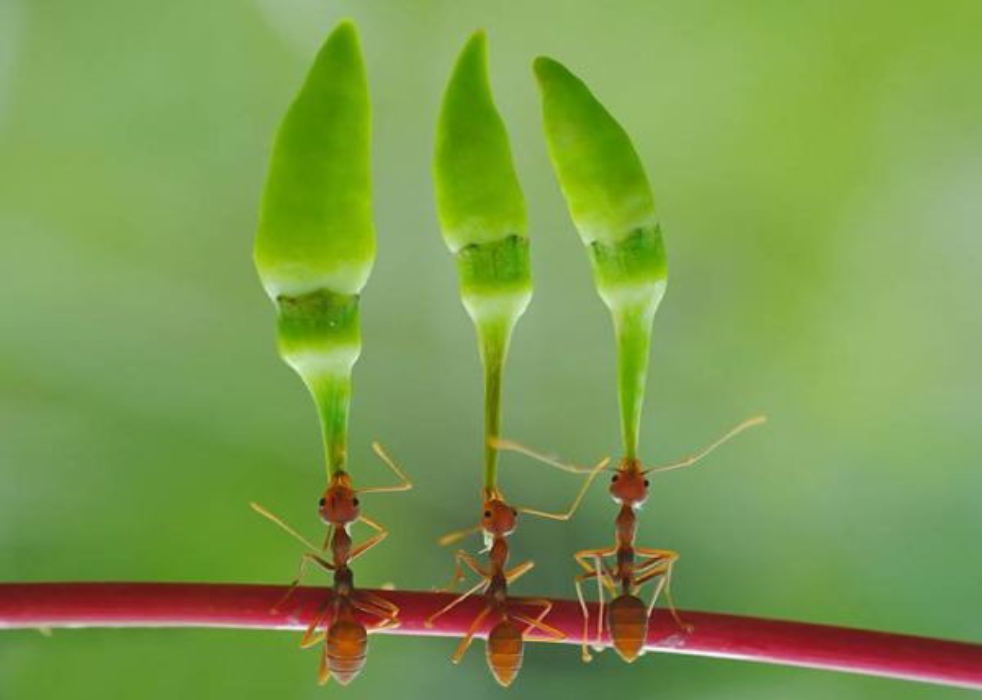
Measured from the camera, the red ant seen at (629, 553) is 8.0 centimeters away.
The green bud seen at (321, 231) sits 7.1 centimeters from the camera.
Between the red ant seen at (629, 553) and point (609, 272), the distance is 1.4 centimeters.
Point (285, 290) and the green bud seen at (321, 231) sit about 0.3 centimeters from each other.
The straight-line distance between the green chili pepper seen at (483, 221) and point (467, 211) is 0.1 centimeters.
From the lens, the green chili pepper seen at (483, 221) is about 7.3 centimeters away.
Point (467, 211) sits 7.3 centimeters from the camera.
